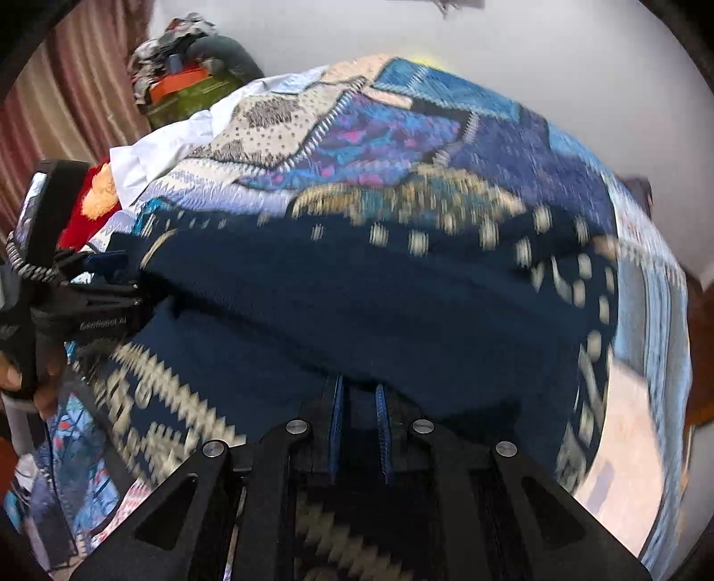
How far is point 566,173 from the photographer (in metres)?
0.231

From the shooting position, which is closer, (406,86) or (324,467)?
(324,467)

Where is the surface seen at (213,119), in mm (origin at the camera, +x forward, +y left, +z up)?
(439, 319, 400)

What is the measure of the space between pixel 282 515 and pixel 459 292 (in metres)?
0.110

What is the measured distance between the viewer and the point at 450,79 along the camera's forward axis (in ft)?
1.215

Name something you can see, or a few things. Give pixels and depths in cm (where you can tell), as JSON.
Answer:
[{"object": "green bag", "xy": [189, 100], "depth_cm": 87.7}, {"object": "patchwork bedspread", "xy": [384, 134], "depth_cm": 34.6}, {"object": "striped curtain", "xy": [54, 103]}, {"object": "large navy garment", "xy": [379, 304], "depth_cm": 12.4}]

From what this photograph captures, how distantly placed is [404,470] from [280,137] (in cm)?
42.5

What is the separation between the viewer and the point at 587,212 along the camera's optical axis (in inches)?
7.87

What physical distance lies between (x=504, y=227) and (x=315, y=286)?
0.327ft

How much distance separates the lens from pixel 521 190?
0.660 feet

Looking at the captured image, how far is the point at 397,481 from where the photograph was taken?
0.061 metres

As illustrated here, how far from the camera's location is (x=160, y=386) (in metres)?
0.117

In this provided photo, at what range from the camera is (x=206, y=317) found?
0.461 ft

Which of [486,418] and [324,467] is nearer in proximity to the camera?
[324,467]

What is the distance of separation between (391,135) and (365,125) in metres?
0.043

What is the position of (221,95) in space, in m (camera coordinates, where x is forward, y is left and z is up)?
(1.024, 0.749, 1.118)

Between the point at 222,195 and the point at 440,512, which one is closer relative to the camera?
the point at 440,512

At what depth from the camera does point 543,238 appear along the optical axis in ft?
0.374
